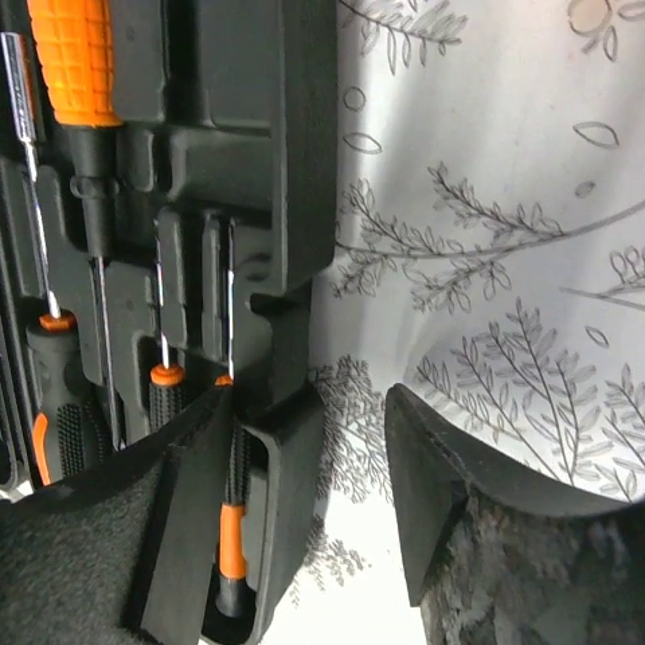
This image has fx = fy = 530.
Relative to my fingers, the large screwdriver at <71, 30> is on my left.
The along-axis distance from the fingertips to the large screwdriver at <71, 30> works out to 7.2 centimeters.
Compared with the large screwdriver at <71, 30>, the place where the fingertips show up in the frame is lower.
